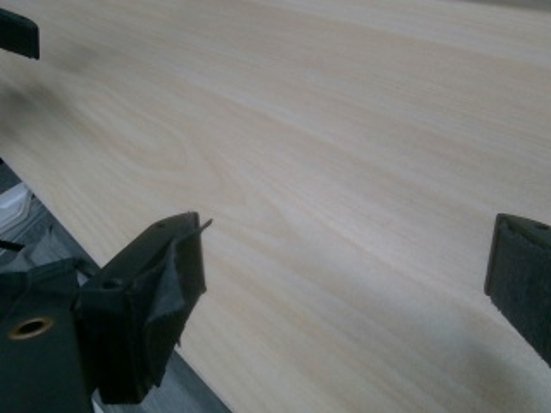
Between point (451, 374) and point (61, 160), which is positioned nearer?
point (451, 374)

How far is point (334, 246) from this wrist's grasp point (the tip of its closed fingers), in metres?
0.041

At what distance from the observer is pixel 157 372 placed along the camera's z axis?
0.238ft

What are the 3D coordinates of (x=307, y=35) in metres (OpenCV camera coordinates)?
(0.020, -0.105, 0.227)

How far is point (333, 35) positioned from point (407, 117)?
0.082m

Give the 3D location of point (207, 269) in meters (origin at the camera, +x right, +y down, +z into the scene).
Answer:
(-0.029, 0.027, 0.167)

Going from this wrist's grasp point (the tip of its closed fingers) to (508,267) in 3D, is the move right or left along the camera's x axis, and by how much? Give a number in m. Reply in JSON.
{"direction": "right", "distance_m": 0.034}

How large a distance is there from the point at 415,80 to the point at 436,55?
19 millimetres

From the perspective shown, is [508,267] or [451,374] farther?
[451,374]

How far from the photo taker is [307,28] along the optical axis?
231 mm

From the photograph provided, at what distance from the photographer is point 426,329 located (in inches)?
4.84

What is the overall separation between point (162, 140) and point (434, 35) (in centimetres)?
16.1

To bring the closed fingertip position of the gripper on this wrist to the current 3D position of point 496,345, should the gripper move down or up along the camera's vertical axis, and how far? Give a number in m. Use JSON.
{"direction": "down", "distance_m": 0.038}

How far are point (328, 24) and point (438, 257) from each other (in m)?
0.161

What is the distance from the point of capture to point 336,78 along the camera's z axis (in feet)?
0.654

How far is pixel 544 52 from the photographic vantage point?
0.529 feet

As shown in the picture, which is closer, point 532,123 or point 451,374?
point 451,374

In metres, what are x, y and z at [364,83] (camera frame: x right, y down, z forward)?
(0.046, -0.064, 0.190)

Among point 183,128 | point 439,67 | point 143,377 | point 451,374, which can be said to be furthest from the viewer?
point 183,128

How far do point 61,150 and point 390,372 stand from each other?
236 mm

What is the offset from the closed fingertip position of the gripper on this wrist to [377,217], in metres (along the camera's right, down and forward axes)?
(0.023, -0.002, 0.039)

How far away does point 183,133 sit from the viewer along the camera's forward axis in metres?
0.219

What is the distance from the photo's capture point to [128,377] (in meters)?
0.068

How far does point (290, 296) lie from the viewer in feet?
0.482

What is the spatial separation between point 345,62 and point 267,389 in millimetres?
166

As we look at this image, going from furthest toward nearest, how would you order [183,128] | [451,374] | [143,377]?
[183,128]
[451,374]
[143,377]

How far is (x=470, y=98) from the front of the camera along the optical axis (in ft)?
0.535
